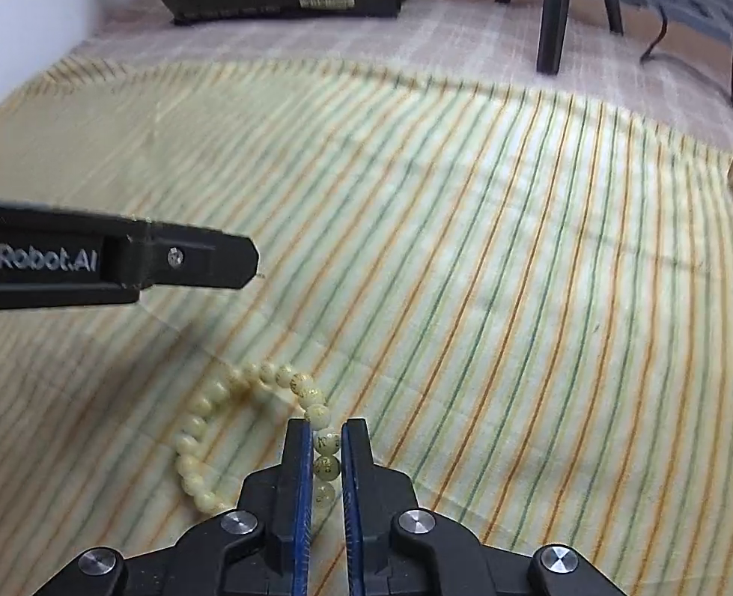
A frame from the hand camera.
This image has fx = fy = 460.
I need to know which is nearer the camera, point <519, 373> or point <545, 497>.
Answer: point <545, 497>
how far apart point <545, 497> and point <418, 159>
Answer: 15.7 cm
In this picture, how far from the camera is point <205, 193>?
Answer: 21.4 cm
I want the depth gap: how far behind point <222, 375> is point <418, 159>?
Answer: 5.6 cm
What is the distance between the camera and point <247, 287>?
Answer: 17.9 cm
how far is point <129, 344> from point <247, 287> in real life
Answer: 5.4 cm
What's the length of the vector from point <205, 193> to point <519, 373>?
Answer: 16.5 cm
